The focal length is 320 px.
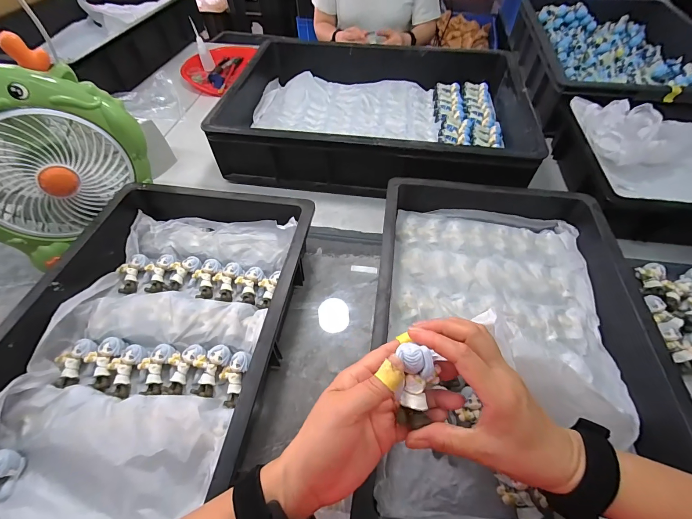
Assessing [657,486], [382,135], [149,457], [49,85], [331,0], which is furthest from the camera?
[331,0]

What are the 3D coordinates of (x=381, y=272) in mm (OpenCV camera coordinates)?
(45, 16, 395)

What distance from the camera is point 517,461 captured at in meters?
0.225

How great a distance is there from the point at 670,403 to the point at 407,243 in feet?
1.119

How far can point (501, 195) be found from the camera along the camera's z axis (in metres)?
0.481

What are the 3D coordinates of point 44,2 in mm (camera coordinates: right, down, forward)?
(-927, -789, 969)

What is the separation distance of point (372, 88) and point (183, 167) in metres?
0.473

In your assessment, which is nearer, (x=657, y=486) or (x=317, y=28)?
(x=657, y=486)

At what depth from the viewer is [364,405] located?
0.221 metres

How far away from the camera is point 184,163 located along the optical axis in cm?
67.4

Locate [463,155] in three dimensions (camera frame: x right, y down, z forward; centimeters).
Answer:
(19.3, -17.1, 51.8)

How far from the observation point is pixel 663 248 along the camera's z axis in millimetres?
513

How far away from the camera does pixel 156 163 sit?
0.634m

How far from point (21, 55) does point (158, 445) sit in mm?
457

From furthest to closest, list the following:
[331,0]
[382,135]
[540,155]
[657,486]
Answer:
[331,0], [382,135], [540,155], [657,486]

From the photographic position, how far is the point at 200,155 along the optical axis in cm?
69.6

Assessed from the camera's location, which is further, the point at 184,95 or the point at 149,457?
the point at 184,95

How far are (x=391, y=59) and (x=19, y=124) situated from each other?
70.6 centimetres

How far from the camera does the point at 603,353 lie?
39.0 centimetres

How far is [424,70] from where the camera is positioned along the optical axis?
75.7cm

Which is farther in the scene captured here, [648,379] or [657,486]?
[648,379]

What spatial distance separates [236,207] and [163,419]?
0.302m

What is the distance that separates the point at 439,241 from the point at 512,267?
0.113m
